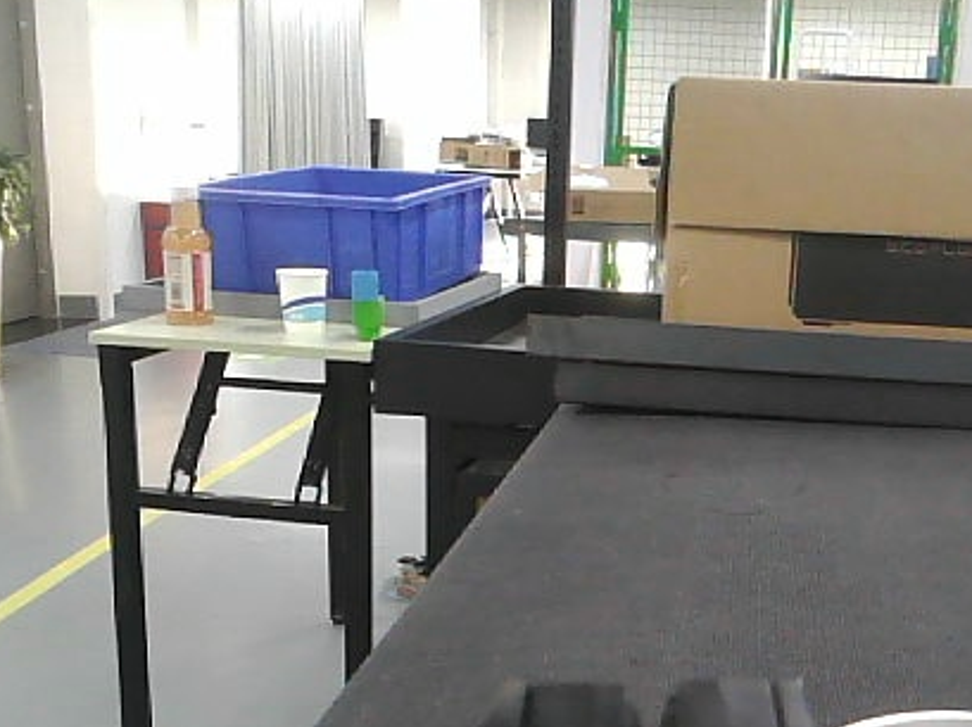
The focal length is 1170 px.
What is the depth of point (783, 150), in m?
1.075
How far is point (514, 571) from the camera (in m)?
0.696
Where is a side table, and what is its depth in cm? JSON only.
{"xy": [231, 340], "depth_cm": 170.8}
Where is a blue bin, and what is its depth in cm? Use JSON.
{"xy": [343, 229], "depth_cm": 185.9}
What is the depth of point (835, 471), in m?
0.921
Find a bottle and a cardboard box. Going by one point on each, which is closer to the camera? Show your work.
Bottle: at (188, 262), depth ≈ 177.8 cm
Cardboard box: at (942, 219), depth ≈ 106.6 cm
Depths: 106.6 < 177.8
Closer to the camera: cardboard box
